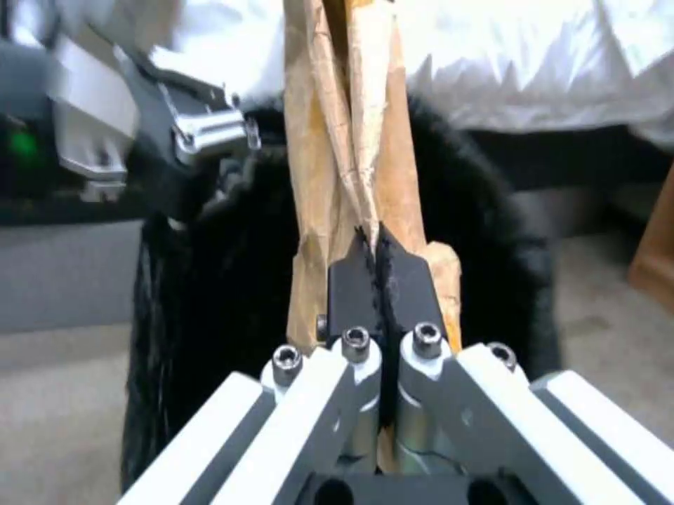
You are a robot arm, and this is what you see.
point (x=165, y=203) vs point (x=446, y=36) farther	point (x=446, y=36)
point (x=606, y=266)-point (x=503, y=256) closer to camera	point (x=503, y=256)
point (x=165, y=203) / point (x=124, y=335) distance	58.6 cm
